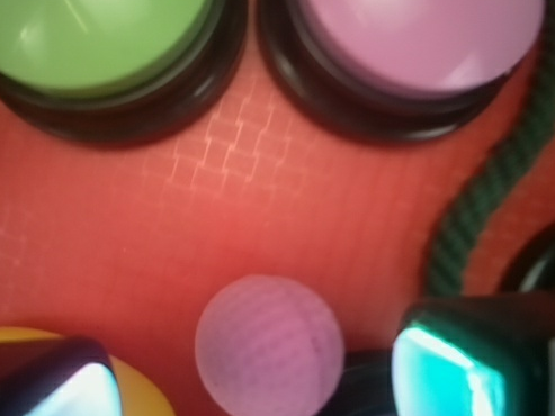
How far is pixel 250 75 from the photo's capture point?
126mm

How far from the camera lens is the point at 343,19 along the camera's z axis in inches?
3.73

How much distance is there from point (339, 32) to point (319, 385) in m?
0.090

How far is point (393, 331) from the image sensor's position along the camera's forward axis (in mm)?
126

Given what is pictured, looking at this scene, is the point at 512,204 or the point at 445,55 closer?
the point at 445,55

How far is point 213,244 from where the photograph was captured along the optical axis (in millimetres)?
122

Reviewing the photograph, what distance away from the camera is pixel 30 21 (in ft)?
0.285

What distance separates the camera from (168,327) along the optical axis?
12.0 cm

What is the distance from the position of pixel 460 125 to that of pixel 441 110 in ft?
0.064

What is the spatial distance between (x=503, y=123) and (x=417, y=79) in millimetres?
58

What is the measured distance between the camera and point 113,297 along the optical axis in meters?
0.119

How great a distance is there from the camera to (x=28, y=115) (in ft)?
0.342

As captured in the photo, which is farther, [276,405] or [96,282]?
[96,282]

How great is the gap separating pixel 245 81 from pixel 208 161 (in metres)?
0.030

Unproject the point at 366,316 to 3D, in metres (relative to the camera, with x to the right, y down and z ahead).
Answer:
(0.030, 0.037, 0.125)

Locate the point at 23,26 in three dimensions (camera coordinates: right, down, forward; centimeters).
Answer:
(-6.3, -4.6, 8.7)

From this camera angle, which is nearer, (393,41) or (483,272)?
(393,41)

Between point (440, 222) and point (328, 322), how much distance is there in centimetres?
5.8

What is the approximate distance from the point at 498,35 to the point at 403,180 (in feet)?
0.164

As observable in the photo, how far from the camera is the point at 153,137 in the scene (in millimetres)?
122

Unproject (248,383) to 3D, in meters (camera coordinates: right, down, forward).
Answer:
(-0.007, 0.044, 0.090)
